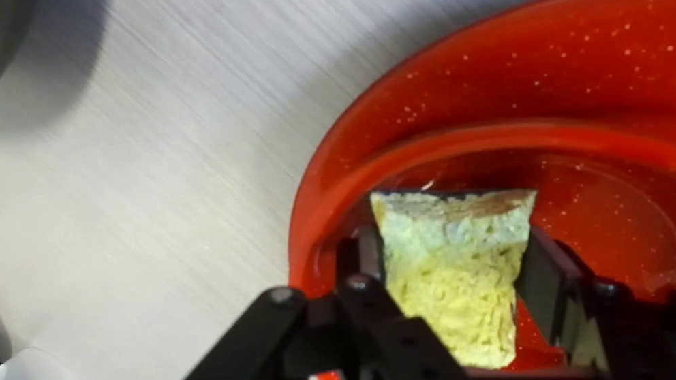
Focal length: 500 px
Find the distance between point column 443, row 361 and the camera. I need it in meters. ~0.091 meters
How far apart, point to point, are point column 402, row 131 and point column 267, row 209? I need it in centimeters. ~10.5 centimeters
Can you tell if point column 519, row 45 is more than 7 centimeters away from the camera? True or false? true
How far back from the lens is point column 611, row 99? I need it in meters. ~0.136 meters
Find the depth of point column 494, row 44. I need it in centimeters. ~13.5 centimeters
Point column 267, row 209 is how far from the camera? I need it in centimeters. ~24.3 centimeters
